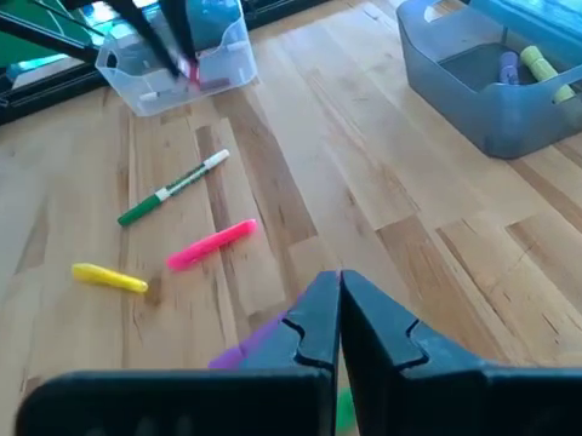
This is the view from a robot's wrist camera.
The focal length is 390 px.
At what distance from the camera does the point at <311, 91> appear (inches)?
The point at <311, 91> sits about 19.3 in away.
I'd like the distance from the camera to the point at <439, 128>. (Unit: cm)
The camera is 38.9 cm from the point at <439, 128>.
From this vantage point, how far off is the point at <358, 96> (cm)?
Approximately 45.7 cm.
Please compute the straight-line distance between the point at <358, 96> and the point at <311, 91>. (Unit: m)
That's roughly 0.064 m.
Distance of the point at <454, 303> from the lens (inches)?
Maybe 10.8 in.
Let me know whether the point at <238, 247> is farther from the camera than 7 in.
yes
